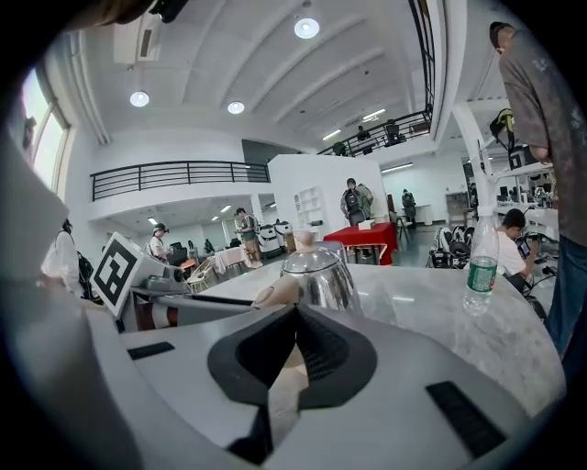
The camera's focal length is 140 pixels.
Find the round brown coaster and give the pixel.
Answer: I'd need a view that shows the round brown coaster, and this one doesn't.
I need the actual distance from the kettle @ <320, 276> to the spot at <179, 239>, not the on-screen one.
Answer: Approximately 7.10 metres.
